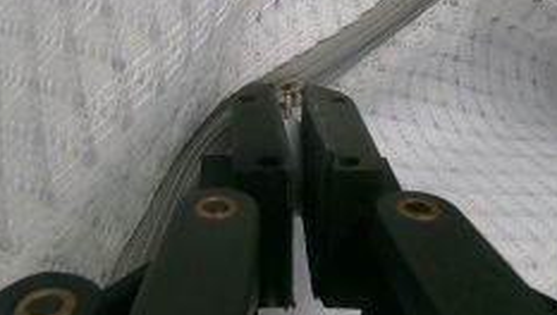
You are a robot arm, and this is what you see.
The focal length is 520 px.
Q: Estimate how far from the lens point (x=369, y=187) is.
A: 0.081 m
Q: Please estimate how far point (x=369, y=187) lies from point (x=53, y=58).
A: 0.068 m
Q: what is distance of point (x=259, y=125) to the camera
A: 0.096 m
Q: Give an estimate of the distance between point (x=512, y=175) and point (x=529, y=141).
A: 0.015 m
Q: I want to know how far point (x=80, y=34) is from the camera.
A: 0.106 m
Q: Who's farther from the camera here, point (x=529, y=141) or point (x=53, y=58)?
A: Point (x=529, y=141)
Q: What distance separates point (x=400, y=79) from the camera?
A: 0.134 m
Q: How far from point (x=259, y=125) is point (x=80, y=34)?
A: 0.044 m
